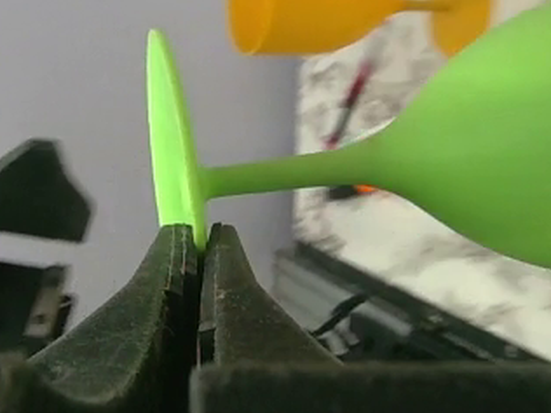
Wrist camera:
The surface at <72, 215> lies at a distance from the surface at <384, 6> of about 26 cm.
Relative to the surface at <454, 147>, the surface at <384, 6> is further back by 29 cm.
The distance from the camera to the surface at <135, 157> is 75 cm.
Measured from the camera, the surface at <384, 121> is 60 cm away.
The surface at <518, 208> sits 16 cm from the camera.
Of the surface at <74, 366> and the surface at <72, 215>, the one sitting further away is the surface at <72, 215>.
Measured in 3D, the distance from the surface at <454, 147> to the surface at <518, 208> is 2 cm.
